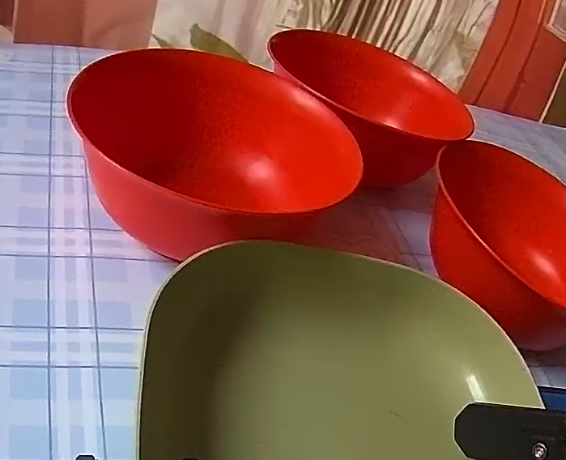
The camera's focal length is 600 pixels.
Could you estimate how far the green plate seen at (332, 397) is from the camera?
It's about 0.200 metres away.

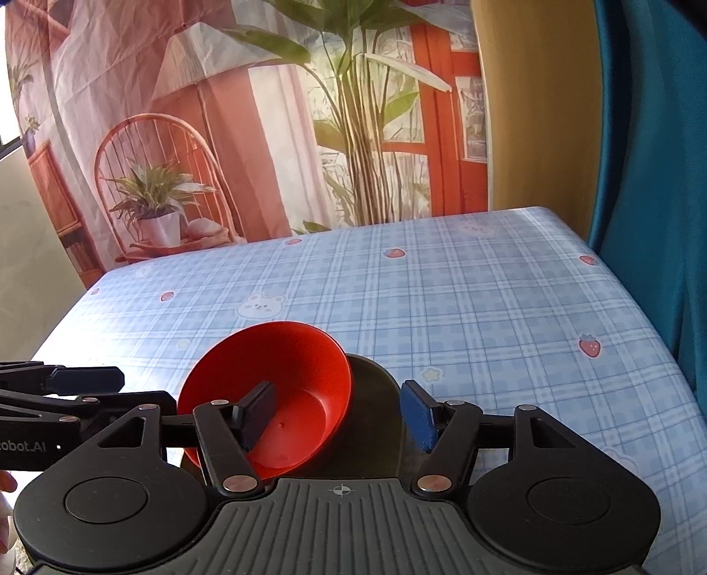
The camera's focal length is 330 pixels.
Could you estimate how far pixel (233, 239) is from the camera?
It's about 0.721 metres away.

